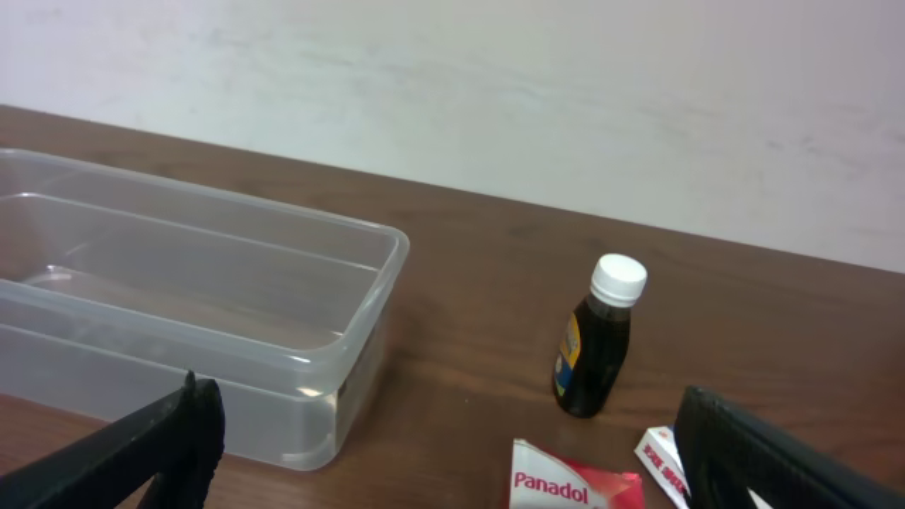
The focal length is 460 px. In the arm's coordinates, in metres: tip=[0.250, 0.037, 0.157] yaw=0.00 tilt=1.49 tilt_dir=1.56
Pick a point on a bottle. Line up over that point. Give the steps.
Bottle: at (596, 341)
Spot straight below the gripper: below the picture
Offset right in the picture ≈ 0.101 m
Offset up in the picture ≈ 0.159 m
Picture right, in the arm's axes = (cos(yaw), sin(yaw)) = (cos(0.00), sin(0.00)) = (1.000, 0.000)
Picture up, in the arm's axes = (-sin(yaw), cos(yaw)) = (0.000, 1.000)
Move = offset right · picture right + offset up · picture up = 0.101 · (1.000, 0.000) + 0.159 · (0.000, 1.000) = (0.101, 0.159) m
New position = tip + move = (0.250, 0.037) + (0.101, 0.159) = (0.351, 0.196) m
Distance to move = √(0.101² + 0.159²) = 0.188 m
Lined up before the move (within 0.02 m)? 0.188 ≥ 0.02, so no
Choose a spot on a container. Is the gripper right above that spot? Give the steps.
Container: at (171, 276)
Spot straight below the gripper: below the picture
Offset right in the picture ≈ -0.203 m
Offset up in the picture ≈ 0.231 m
Picture right, in the arm's axes = (cos(yaw), sin(yaw)) = (cos(0.00), sin(0.00)) = (1.000, 0.000)
Picture up, in the arm's axes = (-sin(yaw), cos(yaw)) = (0.000, 1.000)
Move = offset right · picture right + offset up · picture up = -0.203 · (1.000, 0.000) + 0.231 · (0.000, 1.000) = (-0.203, 0.231) m
New position = tip + move = (0.250, 0.037) + (-0.203, 0.231) = (0.047, 0.268) m
Distance to move = √((-0.203)² + 0.231²) = 0.308 m
Lined up (within 0.02 m)? 0.308 ≥ 0.02, so no
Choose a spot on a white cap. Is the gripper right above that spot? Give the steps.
White cap: at (620, 275)
Spot straight below the gripper: below the picture
Offset right in the picture ≈ 0.106 m
Offset up in the picture ≈ 0.164 m
Picture right, in the arm's axes = (cos(yaw), sin(yaw)) = (cos(0.00), sin(0.00)) = (1.000, 0.000)
Picture up, in the arm's axes = (-sin(yaw), cos(yaw)) = (0.000, 1.000)
Move = offset right · picture right + offset up · picture up = 0.106 · (1.000, 0.000) + 0.164 · (0.000, 1.000) = (0.106, 0.164) m
New position = tip + move = (0.250, 0.037) + (0.106, 0.164) = (0.356, 0.201) m
Distance to move = √(0.106² + 0.164²) = 0.195 m
Lined up (within 0.02 m)? 0.195 ≥ 0.02, so no
